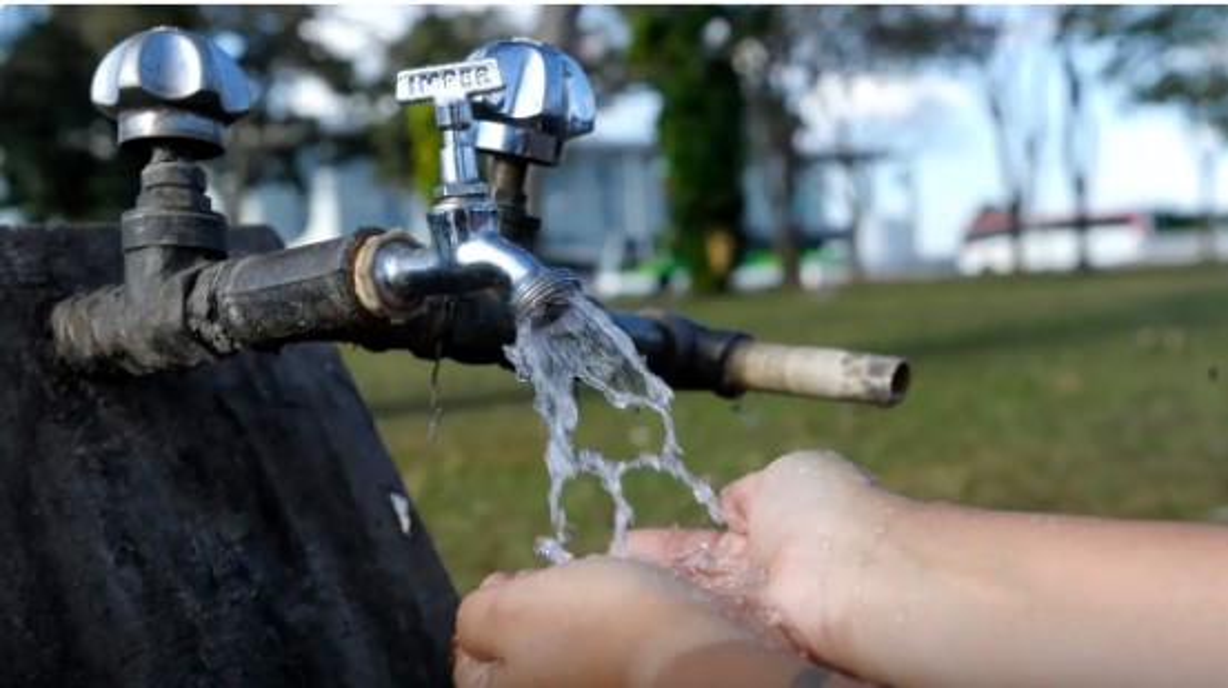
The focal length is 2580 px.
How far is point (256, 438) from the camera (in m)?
1.118
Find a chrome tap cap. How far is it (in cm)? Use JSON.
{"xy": [172, 89], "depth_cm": 101.7}
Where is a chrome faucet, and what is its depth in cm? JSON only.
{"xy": [458, 214], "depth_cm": 91.4}
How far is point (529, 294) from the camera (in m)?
0.892
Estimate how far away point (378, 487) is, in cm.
118.9
